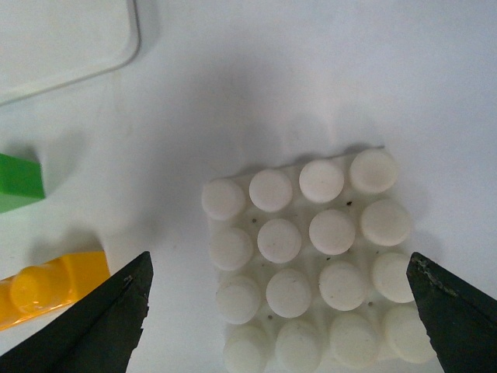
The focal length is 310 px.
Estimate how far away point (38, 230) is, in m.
0.237
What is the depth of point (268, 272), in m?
0.186
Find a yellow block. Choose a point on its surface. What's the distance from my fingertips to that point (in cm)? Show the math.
Where the fingertips would meet: pixel (273, 259), depth ≈ 10.0 cm
Yellow block: pixel (43, 287), depth ≈ 17.9 cm
Forward = object depth - fingertip depth = 17.9 - 10.0 = 7.9 cm
Right of the fingertips ≈ -12.8 cm
Down from the fingertips ≈ 3.5 cm
Distance = √(forward² + right² + down²) = √(7.9² + (-12.8)² + 3.5²) = 15.4 cm
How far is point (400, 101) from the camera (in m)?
0.202
